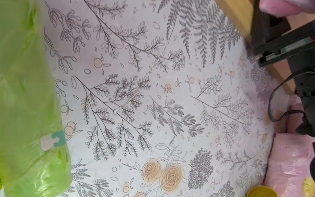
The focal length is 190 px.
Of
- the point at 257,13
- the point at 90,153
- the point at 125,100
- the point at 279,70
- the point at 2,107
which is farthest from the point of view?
the point at 279,70

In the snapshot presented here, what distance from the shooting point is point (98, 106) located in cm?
18.7

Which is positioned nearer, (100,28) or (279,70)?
(100,28)

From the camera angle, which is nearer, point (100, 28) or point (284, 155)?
point (100, 28)

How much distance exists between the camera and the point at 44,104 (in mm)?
116

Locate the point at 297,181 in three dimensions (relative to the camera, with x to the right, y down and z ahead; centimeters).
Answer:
(25.2, 14.8, 38.8)

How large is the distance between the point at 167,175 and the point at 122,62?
0.15m

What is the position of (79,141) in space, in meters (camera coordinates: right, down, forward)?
(-0.079, 0.041, 0.175)

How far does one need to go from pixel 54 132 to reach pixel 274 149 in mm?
425

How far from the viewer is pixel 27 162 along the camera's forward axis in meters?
0.11

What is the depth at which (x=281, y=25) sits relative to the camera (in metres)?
0.32

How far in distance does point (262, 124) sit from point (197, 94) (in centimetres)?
18.7

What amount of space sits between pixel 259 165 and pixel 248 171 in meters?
0.04

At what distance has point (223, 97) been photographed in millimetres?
312

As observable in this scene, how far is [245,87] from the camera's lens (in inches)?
13.60

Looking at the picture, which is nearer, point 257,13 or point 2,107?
point 2,107

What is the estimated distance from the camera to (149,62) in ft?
0.74

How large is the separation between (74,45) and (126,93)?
70 millimetres

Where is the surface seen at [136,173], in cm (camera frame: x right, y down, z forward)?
(-2.6, 8.6, 22.1)

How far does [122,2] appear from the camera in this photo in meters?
0.20

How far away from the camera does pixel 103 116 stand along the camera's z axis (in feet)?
0.63

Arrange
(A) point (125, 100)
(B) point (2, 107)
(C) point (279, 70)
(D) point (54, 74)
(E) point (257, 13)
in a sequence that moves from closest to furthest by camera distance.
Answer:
(B) point (2, 107), (D) point (54, 74), (A) point (125, 100), (E) point (257, 13), (C) point (279, 70)

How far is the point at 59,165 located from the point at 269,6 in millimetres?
313
